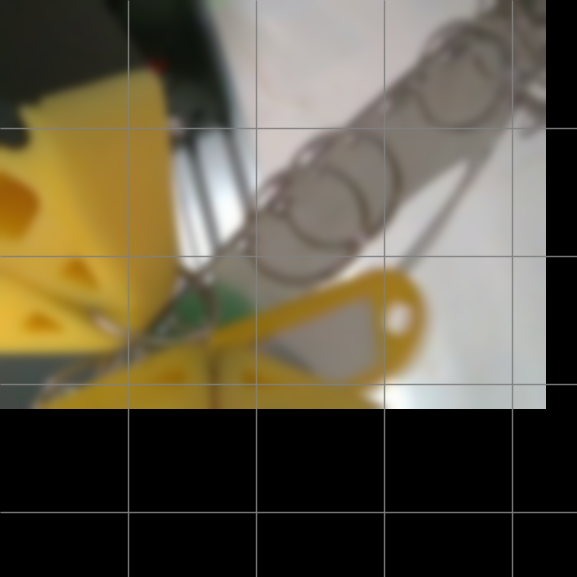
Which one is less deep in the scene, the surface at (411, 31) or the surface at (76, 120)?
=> the surface at (76, 120)
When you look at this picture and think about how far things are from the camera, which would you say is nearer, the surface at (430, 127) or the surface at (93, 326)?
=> the surface at (93, 326)
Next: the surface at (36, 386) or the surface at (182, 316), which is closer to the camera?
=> the surface at (182, 316)
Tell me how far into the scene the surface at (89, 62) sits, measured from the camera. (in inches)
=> 3.5 inches
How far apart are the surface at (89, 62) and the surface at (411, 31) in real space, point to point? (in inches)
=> 11.4 inches
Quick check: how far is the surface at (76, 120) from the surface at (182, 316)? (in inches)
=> 1.5 inches
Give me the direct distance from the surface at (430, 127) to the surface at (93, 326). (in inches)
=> 2.9 inches
